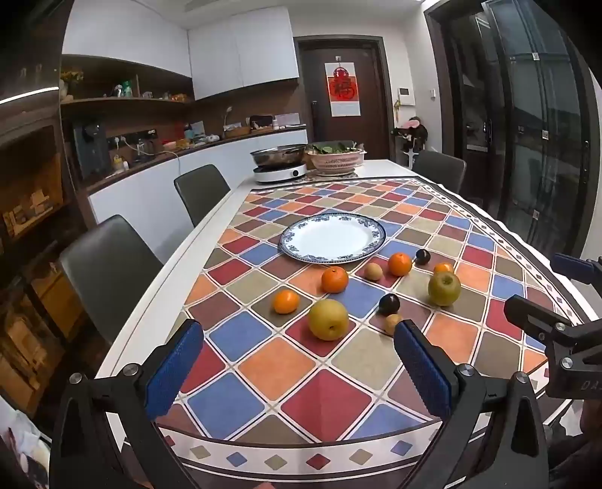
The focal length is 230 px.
**Give the pixel coordinates of a yellow pear. Format: JSON**
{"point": [328, 320]}

**Find a green apple and give the pixel. Format: JSON**
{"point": [444, 288]}

